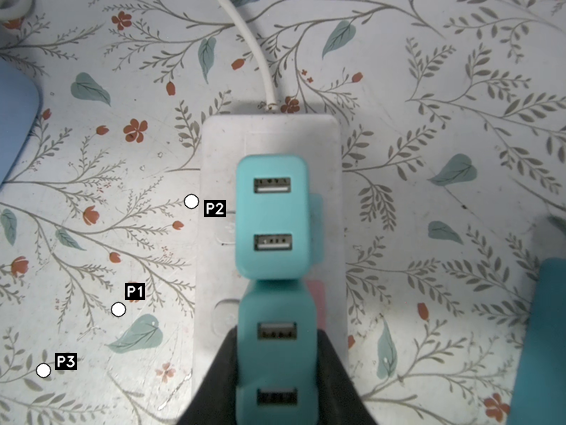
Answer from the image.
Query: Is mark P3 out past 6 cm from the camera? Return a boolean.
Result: True
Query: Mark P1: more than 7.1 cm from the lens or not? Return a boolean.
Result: True
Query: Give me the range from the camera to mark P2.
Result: Somewhere near 15.7 cm.
